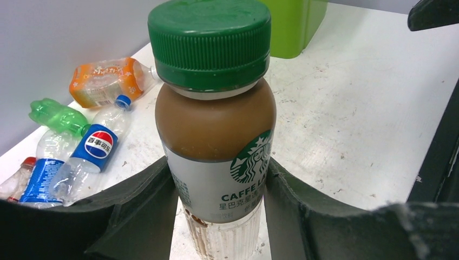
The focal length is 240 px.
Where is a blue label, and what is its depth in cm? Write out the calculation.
Location: (98, 143)
Edge pixels: (88, 160), (106, 128)
Apparent size = √((106 - 88)² + (160 - 128)²) = 37 px
Actual size ≈ 6.9 cm
Depth = focal length · actual size / apparent size = 240 · 6.9 / 37 = 44.8 cm
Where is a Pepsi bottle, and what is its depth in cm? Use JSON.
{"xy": [75, 182], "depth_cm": 41.5}
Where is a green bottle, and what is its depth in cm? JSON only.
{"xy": [53, 115], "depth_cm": 48.9}
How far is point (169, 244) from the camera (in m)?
0.118
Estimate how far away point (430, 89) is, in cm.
41.6
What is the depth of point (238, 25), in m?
0.062
